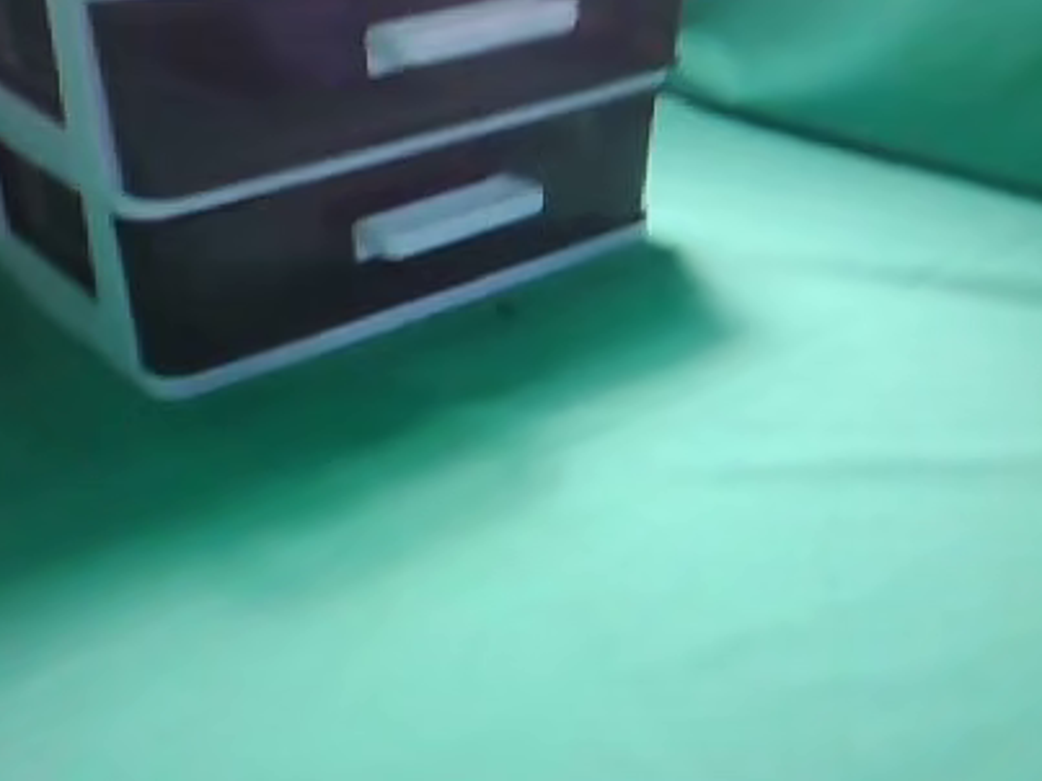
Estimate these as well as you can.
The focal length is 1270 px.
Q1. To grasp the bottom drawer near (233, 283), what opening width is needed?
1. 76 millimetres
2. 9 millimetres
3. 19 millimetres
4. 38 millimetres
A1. 1. 76 millimetres

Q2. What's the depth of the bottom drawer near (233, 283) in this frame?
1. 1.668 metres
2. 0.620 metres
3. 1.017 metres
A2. 2. 0.620 metres

